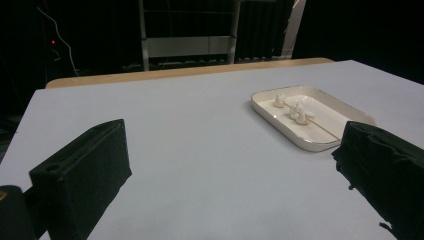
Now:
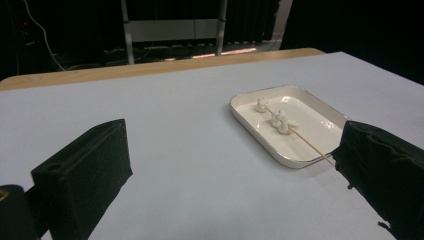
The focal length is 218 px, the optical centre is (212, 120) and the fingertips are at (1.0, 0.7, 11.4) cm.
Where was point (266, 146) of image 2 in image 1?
[287, 133]
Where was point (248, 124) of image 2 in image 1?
[270, 115]
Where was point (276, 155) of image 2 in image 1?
[296, 140]
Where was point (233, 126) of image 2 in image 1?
[255, 119]
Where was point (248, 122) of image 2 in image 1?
[270, 113]
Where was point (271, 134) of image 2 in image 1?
[290, 124]
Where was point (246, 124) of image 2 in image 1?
[267, 115]
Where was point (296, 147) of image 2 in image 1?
[314, 134]
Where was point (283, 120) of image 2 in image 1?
[301, 112]
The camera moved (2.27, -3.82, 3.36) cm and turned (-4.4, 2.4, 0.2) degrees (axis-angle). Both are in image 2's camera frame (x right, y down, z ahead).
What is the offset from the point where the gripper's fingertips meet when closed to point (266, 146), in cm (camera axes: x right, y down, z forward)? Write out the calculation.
Match in image 1: (287, 133)
Lens distortion: small
Without the rotation = (287, 133) rotated by (4.4, -2.4, -0.2) degrees = (277, 116)
Disparity in y = 116 - 146 = -30 px
Pixels from centre = 116 - 120 = -4 px
Depth = (focal length · move down - pixels from centre · move ahead) / disparity = (218 · (-3.82) - (-4) · 3.36) / (-30) = (-832.76 - (-13.44)) / (-30) = -819.32 / (-30) = 27.3 cm
Right of the camera = (x - centre x) · depth / focal length = (266 - 212) · 27.3 / 218 = 6.8 cm
Down from the camera = (y - centre y) · depth / focal length = (146 - 120) · 27.3 / 218 = 3.3 cm
From the fingertips = (right, down, depth) - fingertips = (6.8, 3.3, 27.3) - (1.0, 0.7, 11.4) = (5.8, 2.6, 15.9) cm
Would the fingertips close on that exact spot? no
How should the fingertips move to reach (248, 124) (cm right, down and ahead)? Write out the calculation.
Match in image 1: (270, 115)
Lens distortion: small
Without the rotation = (270, 115) rotated by (4.4, -2.4, -0.2) degrees = (261, 98)
Disparity in y = 98 - 124 = -26 px
Pixels from centre = 98 - 120 = -22 px
Depth = (focal length · move down - pixels from centre · move ahead) / disparity = (218 · (-3.82) - (-22) · 3.36) / (-26) = (-832.76 - (-73.92)) / (-26) = -758.84 / (-26) = 29.2 cm
Right of the camera = (x - centre x) · depth / focal length = (248 - 212) · 29.2 / 218 = 4.8 cm
Down from the camera = (y - centre y) · depth / focal length = (124 - 120) · 29.2 / 218 = 0.5 cm
From the fingertips = (right, down, depth) - fingertips = (4.8, 0.5, 29.2) - (1.0, 0.7, 11.4) = (3.8, -0.2, 17.8) cm
Would the fingertips close on that exact spot? no
